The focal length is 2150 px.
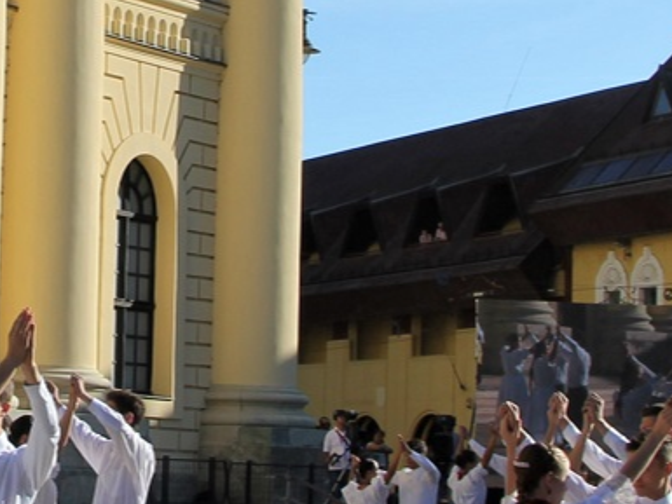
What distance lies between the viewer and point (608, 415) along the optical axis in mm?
27674

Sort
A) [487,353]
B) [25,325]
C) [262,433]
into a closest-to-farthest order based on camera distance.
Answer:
[25,325]
[487,353]
[262,433]

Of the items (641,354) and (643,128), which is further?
(643,128)

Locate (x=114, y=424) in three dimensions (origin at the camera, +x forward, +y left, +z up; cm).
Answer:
(1285, 133, -104)

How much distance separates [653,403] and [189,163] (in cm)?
855

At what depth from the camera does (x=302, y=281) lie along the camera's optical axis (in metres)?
68.4

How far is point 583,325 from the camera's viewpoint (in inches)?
1073

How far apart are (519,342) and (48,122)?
727cm

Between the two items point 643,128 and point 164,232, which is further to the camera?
point 643,128

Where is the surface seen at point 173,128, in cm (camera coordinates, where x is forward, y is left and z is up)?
(3208, 242, 185)

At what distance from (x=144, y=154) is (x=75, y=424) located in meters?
18.5

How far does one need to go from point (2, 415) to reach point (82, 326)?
721 inches

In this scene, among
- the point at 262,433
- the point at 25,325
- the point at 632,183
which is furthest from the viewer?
the point at 632,183

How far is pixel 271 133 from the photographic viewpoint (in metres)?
32.8

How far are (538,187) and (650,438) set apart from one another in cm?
5243

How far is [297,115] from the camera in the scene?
33138 mm

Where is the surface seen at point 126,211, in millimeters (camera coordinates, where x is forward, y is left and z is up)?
(31722, 3096, 595)

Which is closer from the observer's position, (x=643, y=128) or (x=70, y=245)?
(x=70, y=245)

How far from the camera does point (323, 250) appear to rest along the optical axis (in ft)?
226

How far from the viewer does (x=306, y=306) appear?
220 ft

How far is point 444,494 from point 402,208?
37263 millimetres

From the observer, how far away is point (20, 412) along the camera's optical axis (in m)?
15.0

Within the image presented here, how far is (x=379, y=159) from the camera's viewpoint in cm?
7261
